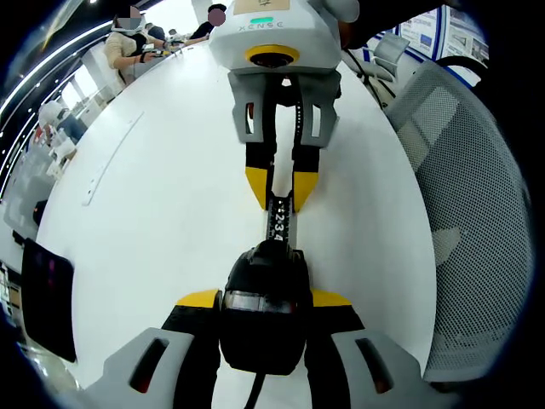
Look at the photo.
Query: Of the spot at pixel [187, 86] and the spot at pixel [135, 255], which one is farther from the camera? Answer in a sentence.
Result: The spot at pixel [187, 86] is further.
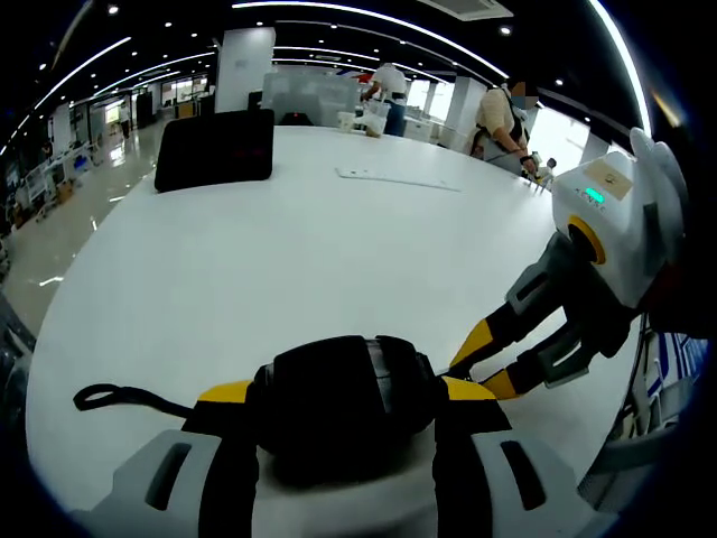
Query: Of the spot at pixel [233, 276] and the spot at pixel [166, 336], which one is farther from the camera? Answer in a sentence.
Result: The spot at pixel [233, 276] is further.
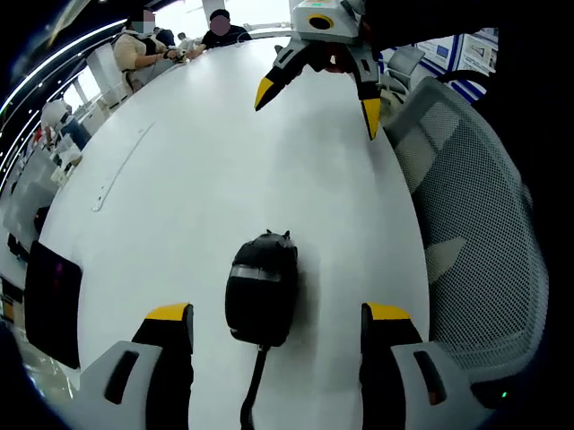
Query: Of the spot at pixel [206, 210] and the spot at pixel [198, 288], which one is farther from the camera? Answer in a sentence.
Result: The spot at pixel [206, 210] is further.
